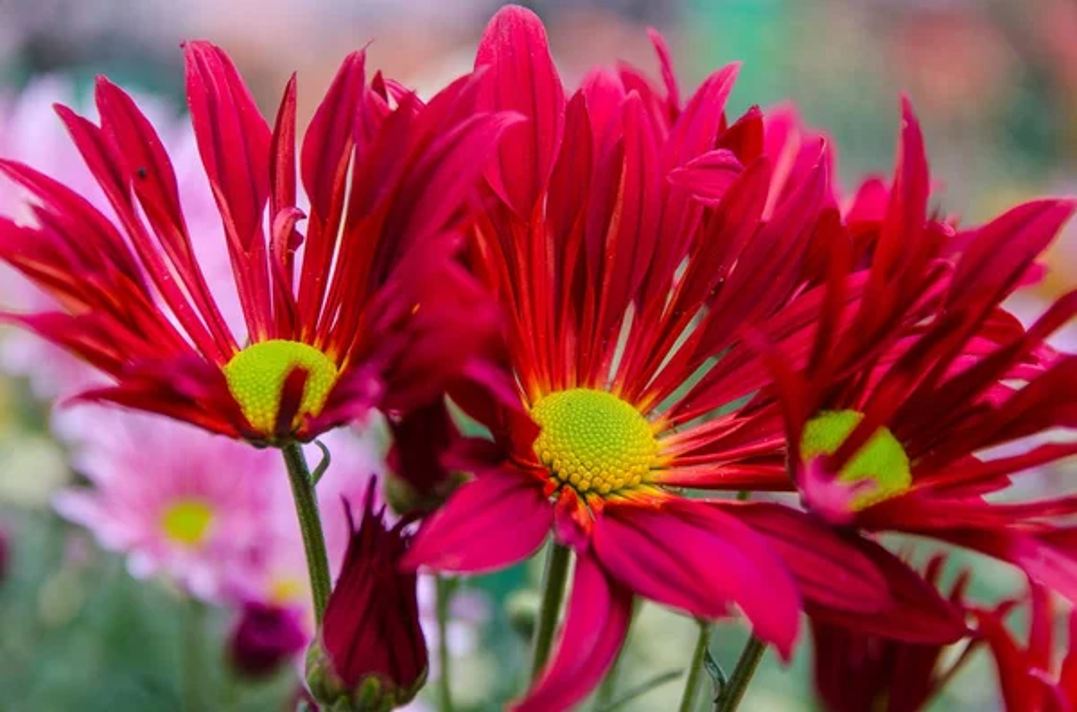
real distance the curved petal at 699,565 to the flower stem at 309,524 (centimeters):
4.9
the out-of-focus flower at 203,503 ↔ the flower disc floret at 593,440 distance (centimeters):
20.2
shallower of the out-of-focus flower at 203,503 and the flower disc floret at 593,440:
flower disc floret
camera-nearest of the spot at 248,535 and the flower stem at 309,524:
flower stem at 309,524
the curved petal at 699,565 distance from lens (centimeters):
19.9
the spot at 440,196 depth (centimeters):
20.9
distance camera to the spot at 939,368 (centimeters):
21.3
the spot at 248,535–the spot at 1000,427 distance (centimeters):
21.0
